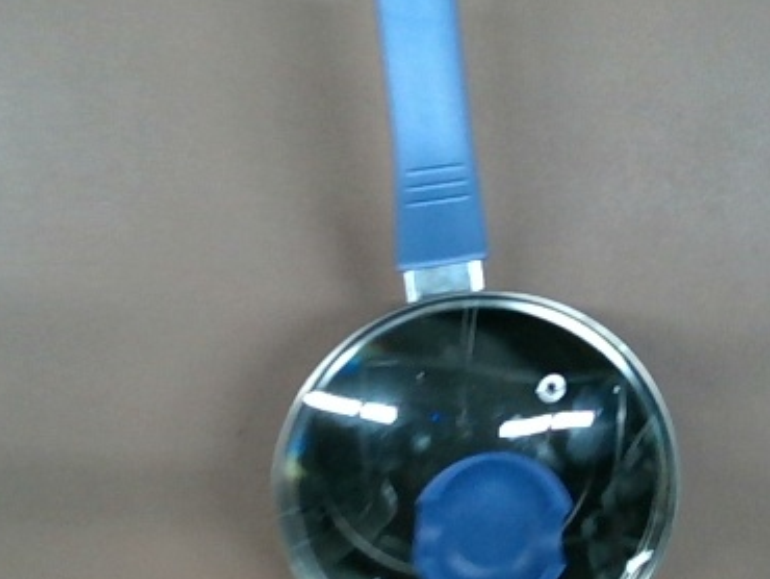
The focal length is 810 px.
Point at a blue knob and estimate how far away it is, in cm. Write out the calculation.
Pixel: (490, 538)
Edges: (415, 528), (563, 538)
Size in pixels = sqrt((563 - 415)^2 + (538 - 528)^2) = 148 px
Real size: about 5.4 cm
Depth = focal length * real size / size in pixels = 810 * 5.4 / 148 = 29.6 cm
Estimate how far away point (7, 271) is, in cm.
39.8
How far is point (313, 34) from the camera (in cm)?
38.3
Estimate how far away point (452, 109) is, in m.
0.298
